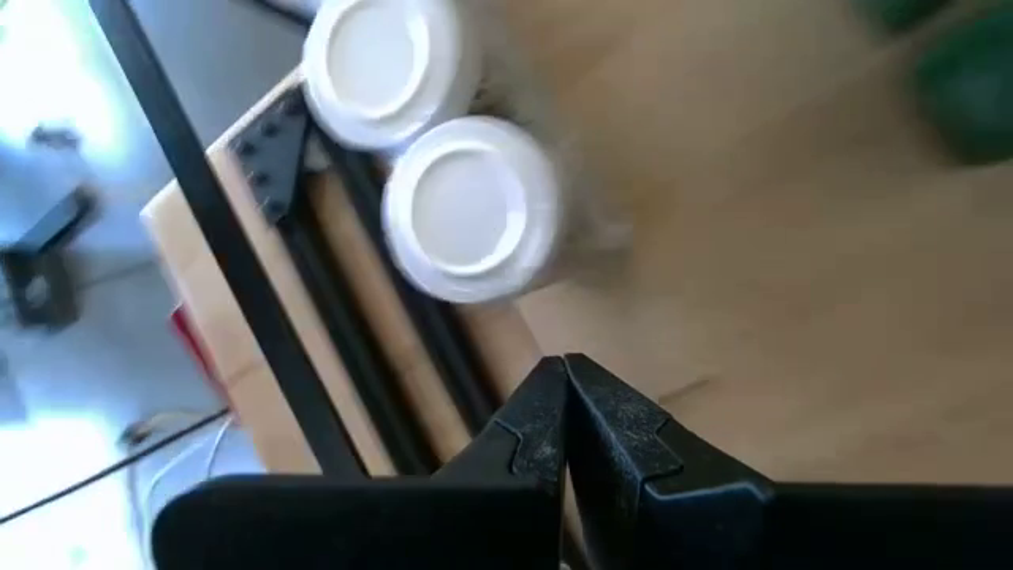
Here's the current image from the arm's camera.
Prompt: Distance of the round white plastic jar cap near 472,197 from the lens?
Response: 0.122 m

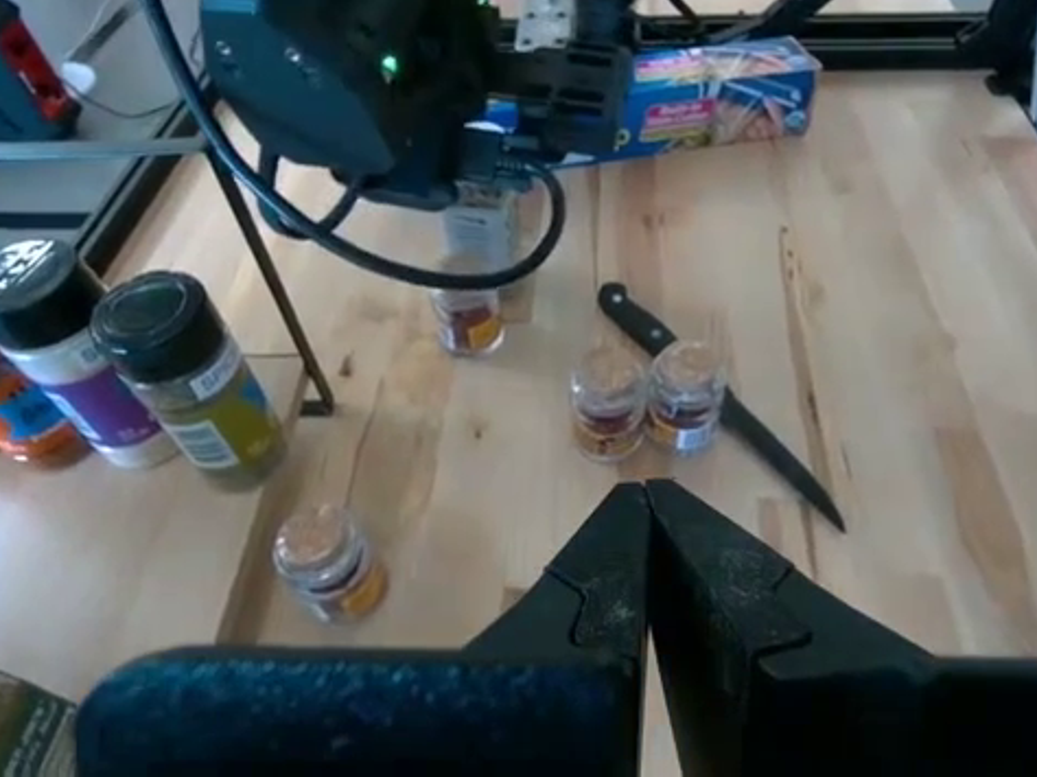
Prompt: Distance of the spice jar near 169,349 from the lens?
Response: 0.269 m

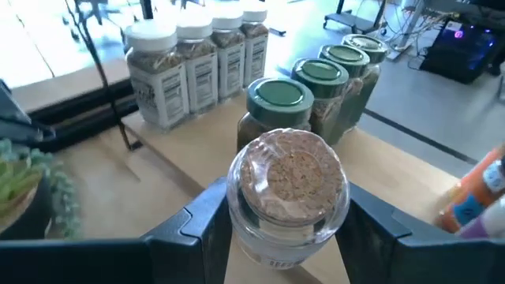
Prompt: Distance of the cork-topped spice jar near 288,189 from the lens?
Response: 0.070 m

